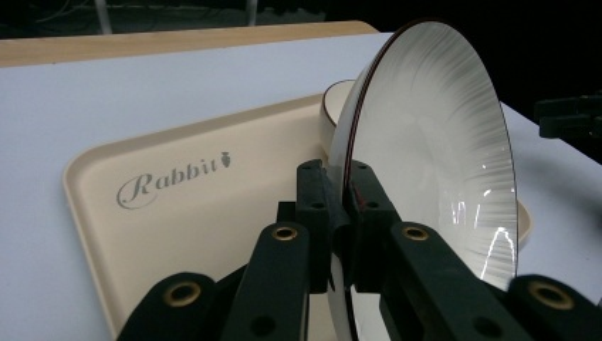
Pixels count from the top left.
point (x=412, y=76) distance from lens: 17.4 centimeters
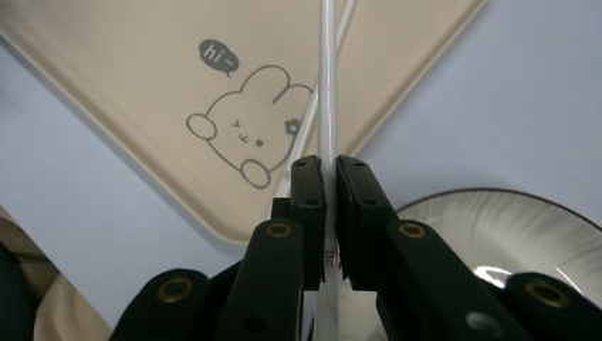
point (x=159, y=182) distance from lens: 17.8 centimeters
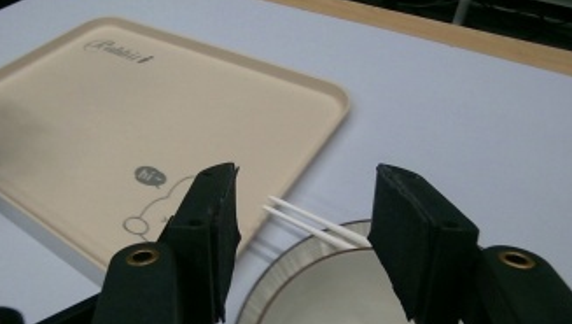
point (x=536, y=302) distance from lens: 6.1 centimeters
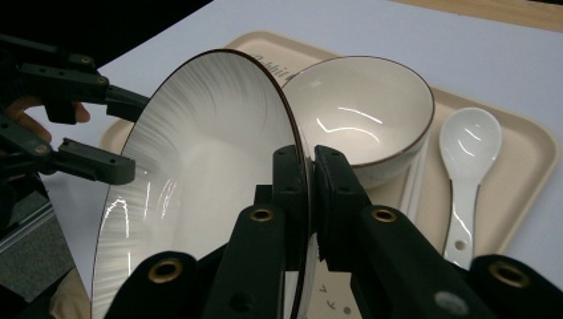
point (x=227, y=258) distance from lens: 5.7 centimeters
